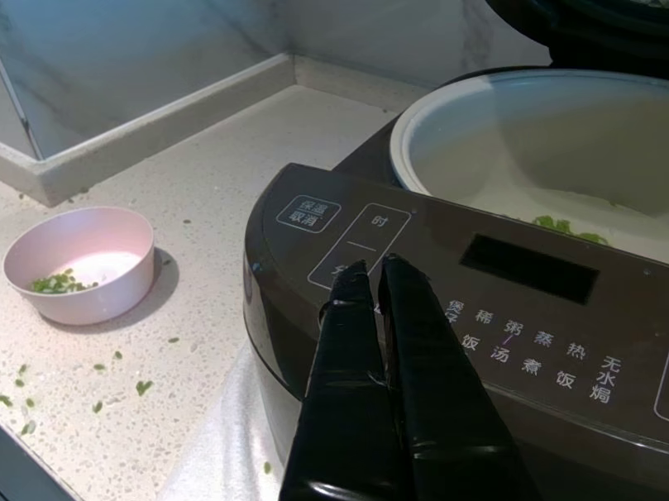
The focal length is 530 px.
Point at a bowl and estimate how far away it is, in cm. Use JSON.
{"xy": [94, 240], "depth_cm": 48.9}
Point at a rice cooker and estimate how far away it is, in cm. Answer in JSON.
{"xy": [623, 209], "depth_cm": 40.5}
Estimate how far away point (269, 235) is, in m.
0.201
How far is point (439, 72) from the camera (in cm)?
67.5
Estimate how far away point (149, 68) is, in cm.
60.4
